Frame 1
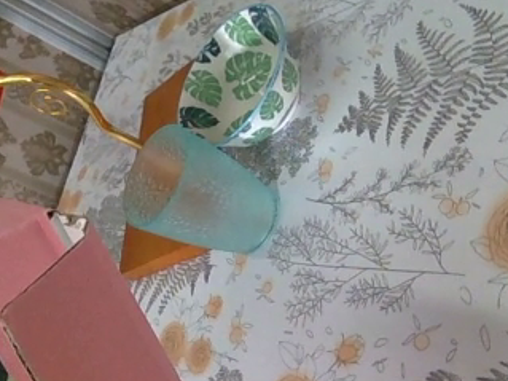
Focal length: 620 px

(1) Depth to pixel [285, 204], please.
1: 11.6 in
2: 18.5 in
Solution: 2: 18.5 in
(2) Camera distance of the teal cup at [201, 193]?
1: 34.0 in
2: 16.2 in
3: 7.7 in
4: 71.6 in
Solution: 2: 16.2 in
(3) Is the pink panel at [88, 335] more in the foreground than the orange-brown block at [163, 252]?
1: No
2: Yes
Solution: 2: Yes
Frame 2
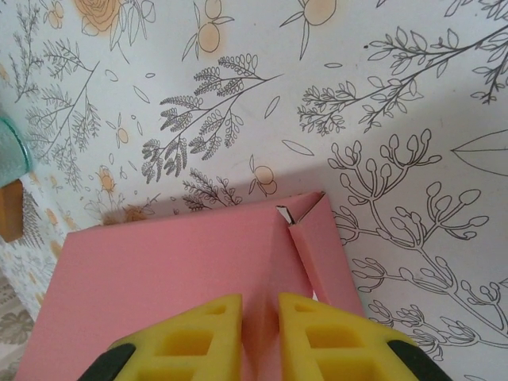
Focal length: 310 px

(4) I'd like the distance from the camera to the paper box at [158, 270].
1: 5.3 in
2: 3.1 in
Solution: 1: 5.3 in
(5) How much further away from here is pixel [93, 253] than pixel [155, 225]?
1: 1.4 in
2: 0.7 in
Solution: 1: 1.4 in
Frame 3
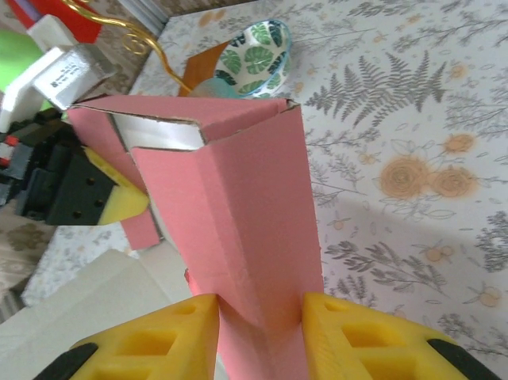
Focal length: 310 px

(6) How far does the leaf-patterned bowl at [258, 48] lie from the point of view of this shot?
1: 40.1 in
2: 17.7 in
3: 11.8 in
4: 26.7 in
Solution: 2: 17.7 in
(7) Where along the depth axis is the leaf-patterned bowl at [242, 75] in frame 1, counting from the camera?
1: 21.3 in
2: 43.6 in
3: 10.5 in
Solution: 1: 21.3 in
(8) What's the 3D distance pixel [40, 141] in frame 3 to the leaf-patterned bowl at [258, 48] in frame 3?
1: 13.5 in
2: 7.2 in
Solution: 1: 13.5 in
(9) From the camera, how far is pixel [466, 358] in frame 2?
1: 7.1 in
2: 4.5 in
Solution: 2: 4.5 in
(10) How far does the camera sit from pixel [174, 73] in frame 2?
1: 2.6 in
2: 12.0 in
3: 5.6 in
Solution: 3: 5.6 in
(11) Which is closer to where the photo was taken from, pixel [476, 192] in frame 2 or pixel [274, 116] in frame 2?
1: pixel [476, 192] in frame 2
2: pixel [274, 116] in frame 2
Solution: 1: pixel [476, 192] in frame 2
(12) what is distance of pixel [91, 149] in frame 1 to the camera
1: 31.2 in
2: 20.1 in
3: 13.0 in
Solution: 1: 31.2 in
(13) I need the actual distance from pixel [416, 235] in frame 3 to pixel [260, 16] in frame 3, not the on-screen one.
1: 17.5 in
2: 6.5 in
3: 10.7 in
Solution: 1: 17.5 in
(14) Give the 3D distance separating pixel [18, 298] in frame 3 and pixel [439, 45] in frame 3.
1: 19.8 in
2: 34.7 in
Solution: 2: 34.7 in
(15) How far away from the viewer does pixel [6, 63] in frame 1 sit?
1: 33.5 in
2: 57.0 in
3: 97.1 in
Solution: 1: 33.5 in
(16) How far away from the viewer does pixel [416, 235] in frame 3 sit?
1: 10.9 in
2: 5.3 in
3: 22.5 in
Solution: 1: 10.9 in
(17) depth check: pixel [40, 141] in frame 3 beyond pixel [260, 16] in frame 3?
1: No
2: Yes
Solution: 1: No
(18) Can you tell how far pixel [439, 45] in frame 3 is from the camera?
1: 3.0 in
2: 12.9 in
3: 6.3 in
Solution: 2: 12.9 in
